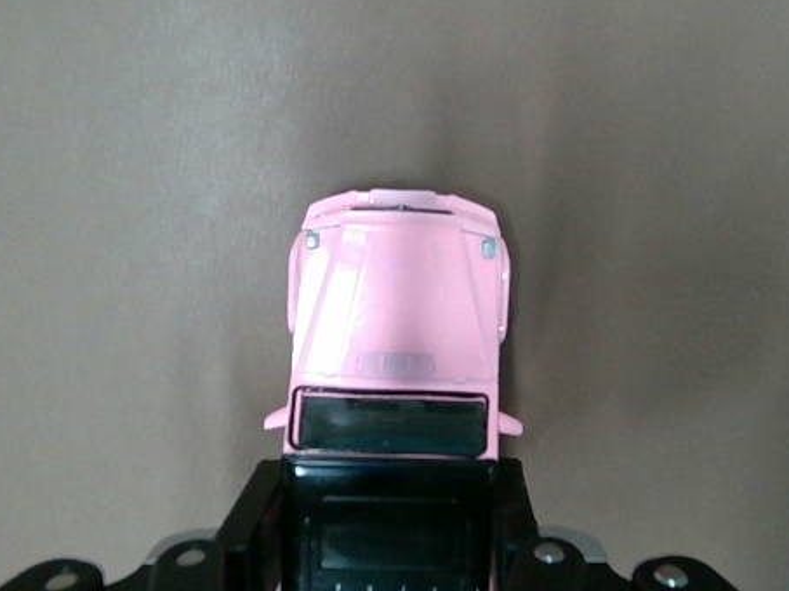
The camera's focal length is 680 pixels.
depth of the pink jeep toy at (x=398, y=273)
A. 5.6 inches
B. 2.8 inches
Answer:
A
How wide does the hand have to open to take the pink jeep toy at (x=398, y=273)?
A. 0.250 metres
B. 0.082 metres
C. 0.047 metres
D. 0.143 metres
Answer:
C
